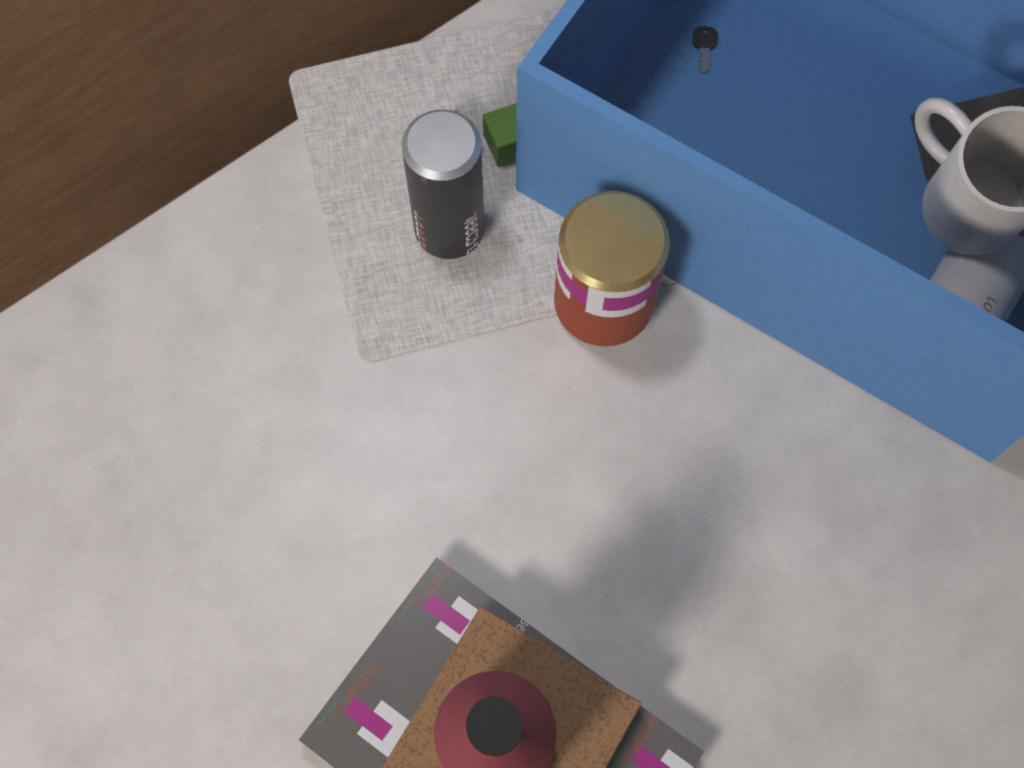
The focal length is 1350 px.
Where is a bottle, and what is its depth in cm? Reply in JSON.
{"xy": [495, 724], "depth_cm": 70.9}
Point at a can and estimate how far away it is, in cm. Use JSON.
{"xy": [445, 182], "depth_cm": 89.1}
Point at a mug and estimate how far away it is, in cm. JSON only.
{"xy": [985, 169], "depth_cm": 95.3}
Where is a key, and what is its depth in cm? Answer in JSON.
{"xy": [704, 45], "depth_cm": 106.5}
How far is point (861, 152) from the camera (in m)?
1.038
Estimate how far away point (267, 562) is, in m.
0.938
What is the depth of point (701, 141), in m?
1.041
